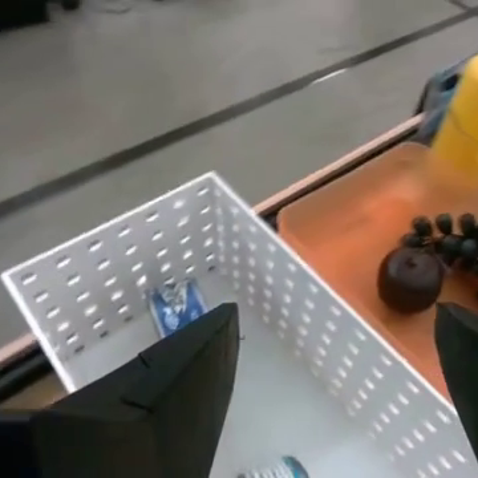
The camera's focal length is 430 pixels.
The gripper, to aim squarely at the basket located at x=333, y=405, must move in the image down.
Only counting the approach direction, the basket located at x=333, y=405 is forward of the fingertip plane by 169 mm.
